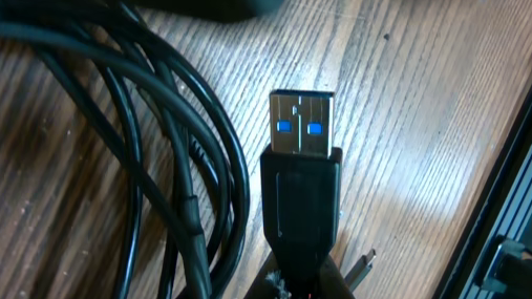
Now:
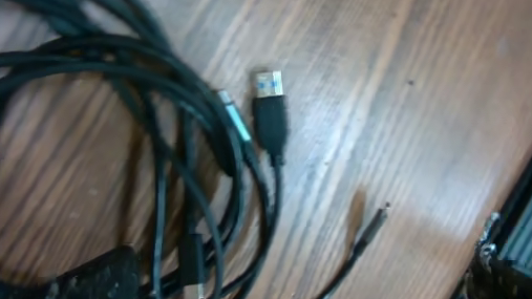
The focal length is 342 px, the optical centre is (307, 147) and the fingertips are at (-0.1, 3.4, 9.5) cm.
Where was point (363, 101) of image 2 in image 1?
[330, 60]
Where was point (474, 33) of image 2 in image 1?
out of view
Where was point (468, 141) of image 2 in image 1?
[452, 105]
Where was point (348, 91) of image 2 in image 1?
[311, 48]
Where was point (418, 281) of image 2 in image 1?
[405, 270]
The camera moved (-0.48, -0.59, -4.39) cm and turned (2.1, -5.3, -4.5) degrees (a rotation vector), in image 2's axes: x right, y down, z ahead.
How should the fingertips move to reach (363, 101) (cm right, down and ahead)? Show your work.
Same point in image 1: (330, 60)
Lens distortion: small
With the camera's turn undone = (330, 60) rotated by (-2.1, 5.3, 4.5) degrees = (368, 76)
Parallax in y = 76 − 101 = -25 px
Pixels from centre = 76 − 147 = -71 px
Depth = (focal length × move down − pixels from centre × move ahead) ÷ parallax = (342 × (-0.59) − (-71) × (-4.39)) ÷ (-25) = (-201.78 − 311.69) ÷ (-25) = -513.47 ÷ (-25) = 20.5 cm
Right of the camera = (x − centre x) × depth ÷ focal length = (363 − 307) × 20.5 ÷ 342 = 3.4 cm
Down from the camera = (y − centre y) × depth ÷ focal length = (101 − 147) × 20.5 ÷ 342 = -2.8 cm
From the fingertips = (right, down, depth) − fingertips = (3.4, -2.8, 20.5) − (-0.1, 3.4, 9.5) = (3.5, -6.2, 11.0) cm
If I closed now, would that point be between the fingertips? no
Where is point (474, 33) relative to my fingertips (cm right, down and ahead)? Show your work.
Same point in image 1: out of view, so can't triangulate
Estimated depth ≈ 23.3 cm
Right of the camera ≈ 11.5 cm
Down from the camera ≈ -7.9 cm
From the fingertips = (right, down, depth) − fingertips = (11.5, -7.9, 23.3) − (-0.1, 3.4, 9.5) = (11.6, -11.3, 13.8) cm
If I closed now, would that point be between the fingertips? no
